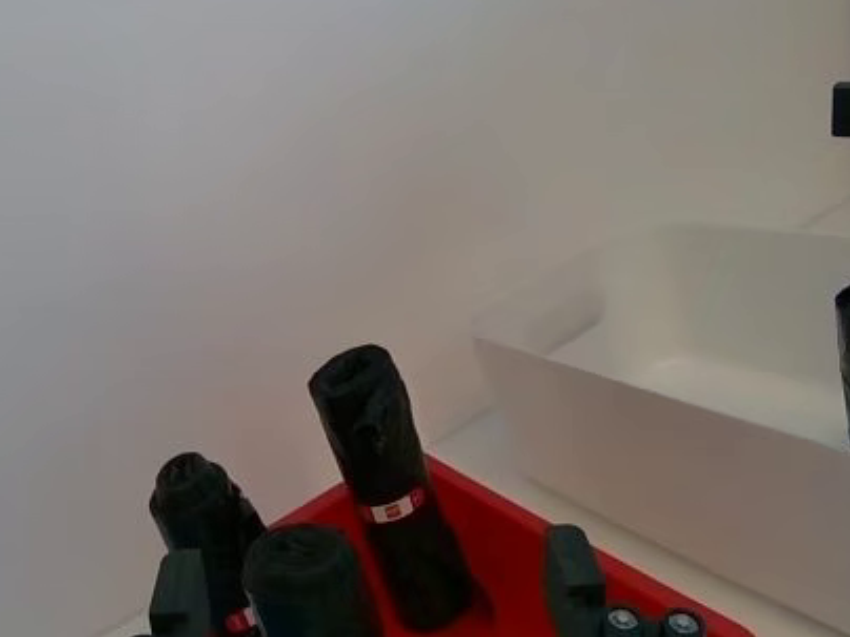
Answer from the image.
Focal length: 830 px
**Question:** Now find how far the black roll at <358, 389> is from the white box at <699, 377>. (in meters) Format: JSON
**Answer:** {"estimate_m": 0.328}

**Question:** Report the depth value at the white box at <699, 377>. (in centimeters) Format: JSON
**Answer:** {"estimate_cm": 60.0}

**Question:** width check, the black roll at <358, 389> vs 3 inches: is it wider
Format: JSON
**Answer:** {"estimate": false}

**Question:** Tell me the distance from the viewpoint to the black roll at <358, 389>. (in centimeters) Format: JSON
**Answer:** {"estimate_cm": 39.1}

